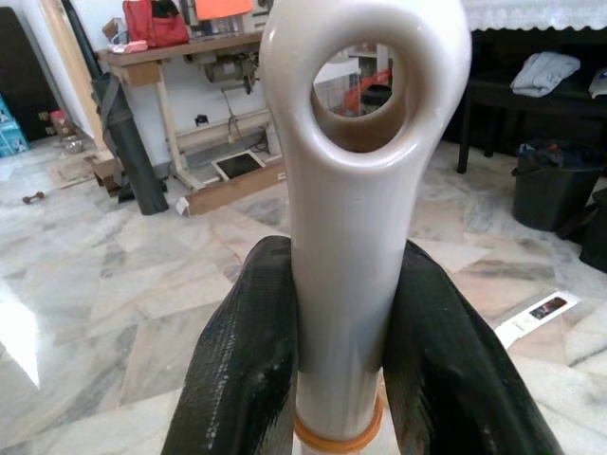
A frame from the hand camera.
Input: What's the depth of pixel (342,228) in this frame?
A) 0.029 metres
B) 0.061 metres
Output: B) 0.061 metres
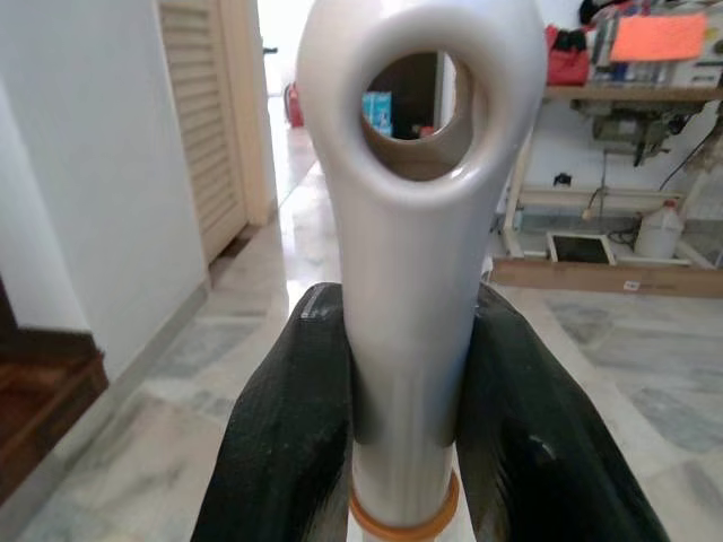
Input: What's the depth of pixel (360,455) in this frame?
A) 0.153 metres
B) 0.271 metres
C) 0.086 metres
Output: C) 0.086 metres
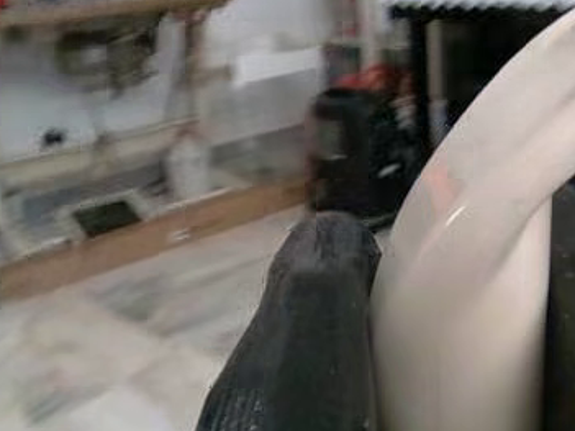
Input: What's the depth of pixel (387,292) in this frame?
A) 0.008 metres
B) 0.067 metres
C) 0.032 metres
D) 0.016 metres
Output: B) 0.067 metres
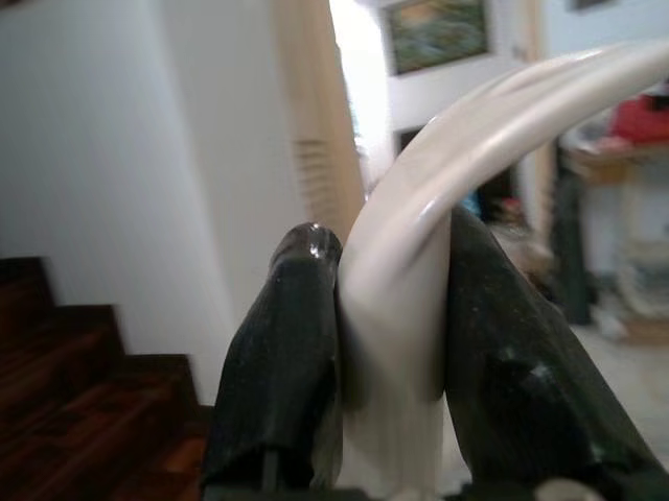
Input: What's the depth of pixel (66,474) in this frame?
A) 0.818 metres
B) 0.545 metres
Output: A) 0.818 metres
